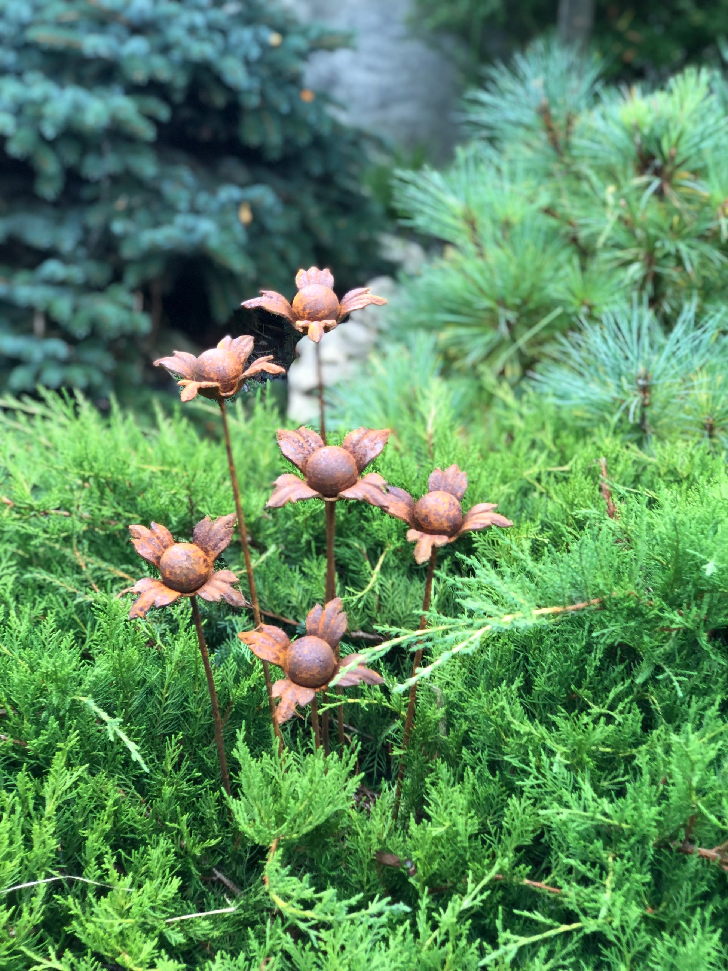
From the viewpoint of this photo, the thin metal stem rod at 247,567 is 94 cm away.
